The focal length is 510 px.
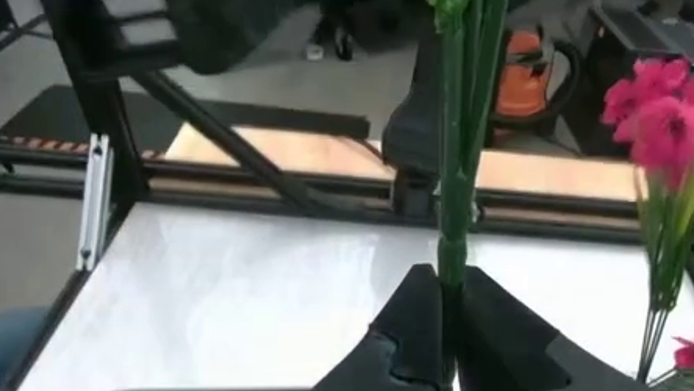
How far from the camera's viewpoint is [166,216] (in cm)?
65.7

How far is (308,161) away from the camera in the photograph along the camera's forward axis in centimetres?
74.5

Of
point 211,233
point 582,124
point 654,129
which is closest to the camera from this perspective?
point 654,129

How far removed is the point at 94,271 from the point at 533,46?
1.795 meters

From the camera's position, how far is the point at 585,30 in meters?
2.239

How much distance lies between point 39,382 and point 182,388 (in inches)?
5.01

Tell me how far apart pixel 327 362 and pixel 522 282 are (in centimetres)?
25.2

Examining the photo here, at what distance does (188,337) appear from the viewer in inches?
20.84

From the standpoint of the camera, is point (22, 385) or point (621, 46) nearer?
point (22, 385)

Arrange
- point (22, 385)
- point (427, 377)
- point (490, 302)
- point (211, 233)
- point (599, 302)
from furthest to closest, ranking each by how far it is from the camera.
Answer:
point (211, 233), point (599, 302), point (22, 385), point (490, 302), point (427, 377)

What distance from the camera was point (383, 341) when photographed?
7.0 centimetres

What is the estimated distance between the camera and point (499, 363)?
0.067 m

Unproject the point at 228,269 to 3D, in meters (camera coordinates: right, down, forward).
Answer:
(-0.133, 0.085, 0.596)

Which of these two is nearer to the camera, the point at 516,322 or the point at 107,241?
the point at 516,322

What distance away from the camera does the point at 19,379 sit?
0.495 m

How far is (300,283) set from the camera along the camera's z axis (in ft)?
1.911

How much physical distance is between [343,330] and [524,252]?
25.5 cm

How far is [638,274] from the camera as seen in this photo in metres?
0.598

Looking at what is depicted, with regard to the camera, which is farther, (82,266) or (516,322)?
(82,266)

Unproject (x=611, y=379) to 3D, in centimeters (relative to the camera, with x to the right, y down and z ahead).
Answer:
(3.2, 2.2, 5.7)

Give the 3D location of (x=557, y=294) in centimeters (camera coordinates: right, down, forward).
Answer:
(25.0, 11.8, 57.5)

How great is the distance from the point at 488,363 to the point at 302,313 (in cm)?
49.5

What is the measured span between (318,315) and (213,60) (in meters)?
0.438
